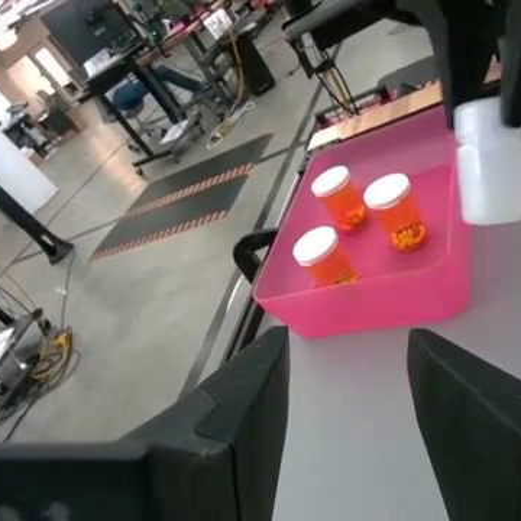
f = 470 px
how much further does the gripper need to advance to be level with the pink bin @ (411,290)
24.0 centimeters
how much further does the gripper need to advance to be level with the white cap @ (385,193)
33.9 centimeters
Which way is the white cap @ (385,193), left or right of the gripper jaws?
Right
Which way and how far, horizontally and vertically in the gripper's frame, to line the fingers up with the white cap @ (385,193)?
Right by 6.1 centimeters / down by 3.1 centimeters
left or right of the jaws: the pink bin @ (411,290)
Right
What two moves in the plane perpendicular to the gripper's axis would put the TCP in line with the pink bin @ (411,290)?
Right by 6.9 centimeters / down by 8.7 centimeters
